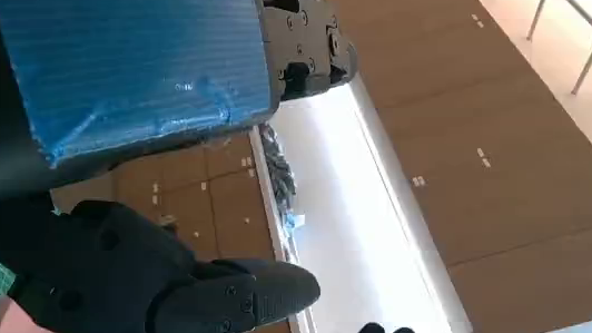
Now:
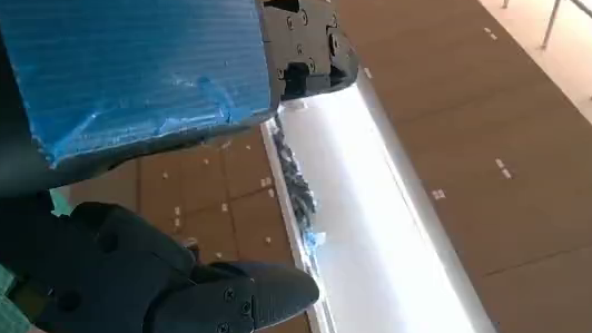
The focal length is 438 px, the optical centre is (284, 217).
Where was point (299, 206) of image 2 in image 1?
[280, 188]
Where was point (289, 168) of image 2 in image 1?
[271, 149]
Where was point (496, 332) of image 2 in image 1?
[468, 318]
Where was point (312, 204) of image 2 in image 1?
[292, 186]
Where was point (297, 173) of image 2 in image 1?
[279, 153]
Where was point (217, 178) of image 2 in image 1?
[197, 156]
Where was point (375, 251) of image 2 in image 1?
[354, 235]
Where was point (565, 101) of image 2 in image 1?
[547, 93]
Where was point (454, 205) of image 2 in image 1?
[434, 192]
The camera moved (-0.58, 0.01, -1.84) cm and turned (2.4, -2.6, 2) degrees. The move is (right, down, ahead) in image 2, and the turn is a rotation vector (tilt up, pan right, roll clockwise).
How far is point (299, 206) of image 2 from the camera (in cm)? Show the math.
In image 1: (280, 188)
Lens distortion: small
Without the rotation = (280, 188) rotated by (-2.4, 2.6, -2) degrees = (299, 206)
Disparity in x = 299 − 299 = 0 px, too small to triangulate
Depth ≈ 264.1 cm
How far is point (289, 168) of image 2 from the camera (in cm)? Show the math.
In image 1: (271, 149)
Lens distortion: small
Without the rotation = (271, 149) rotated by (-2.4, 2.6, -2) degrees = (289, 168)
Disparity in x = 289 − 289 = 0 px, too small to triangulate
Depth ≈ 282.3 cm
